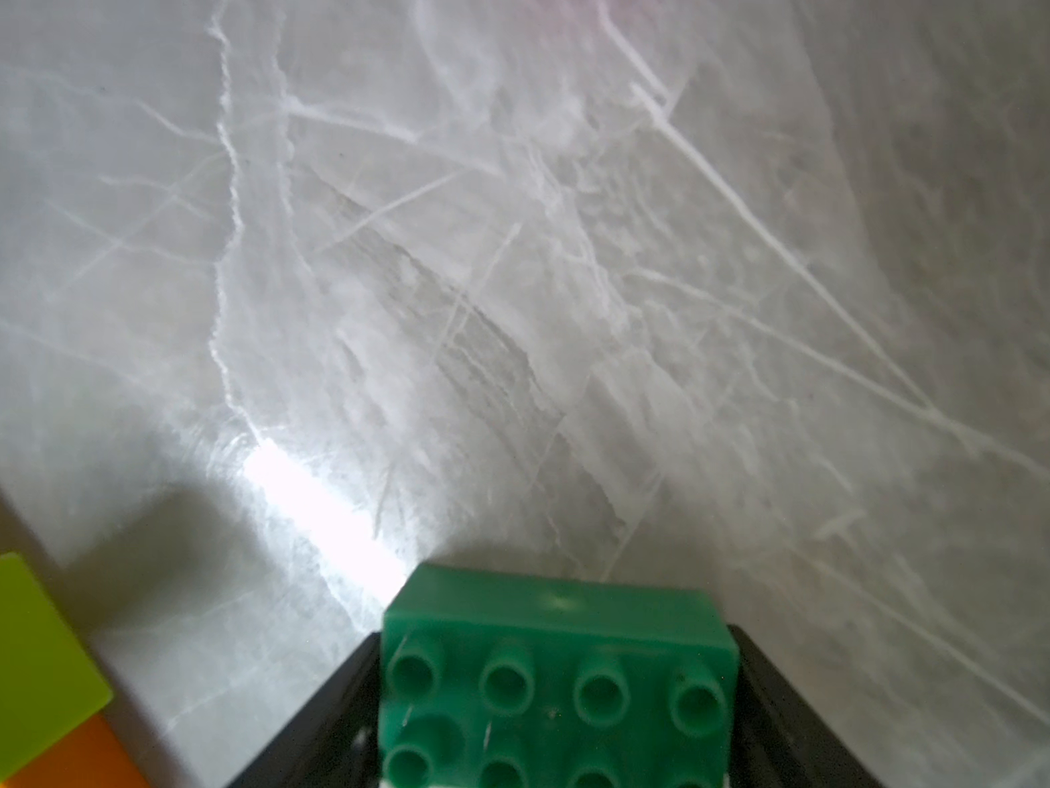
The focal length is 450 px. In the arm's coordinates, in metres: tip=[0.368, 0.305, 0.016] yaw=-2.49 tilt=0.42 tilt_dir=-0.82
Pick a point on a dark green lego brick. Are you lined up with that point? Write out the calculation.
Dark green lego brick: at (556, 687)
Going straight down, the gripper lands at: (545, 658)
Offset right in the image ≈ 0.003 m
Offset up in the image ≈ 0.005 m (measured in the arm's xy plane; from this camera angle, the point appears below the landing spot)
Image right, in the arm's axes = (cos(yaw), sin(yaw)) = (cos(-2.49), sin(-2.49)) = (-0.795, -0.606)
Image up, in the arm's axes = (-sin(yaw), cos(yaw)) = (0.606, -0.795)
Move = offset right × image right + offset up × image up = 0.003 × (-0.795, -0.606) + 0.005 × (0.606, -0.795) = (0.001, -0.006) m
Goal = tip + move = (0.368, 0.305) + (0.001, -0.006) = (0.369, 0.299) m
Length of the move = √(0.001² + (-0.006)²) = 0.006 m
Lined up (within 0.02 m)? 0.006 < 0.02, so yes
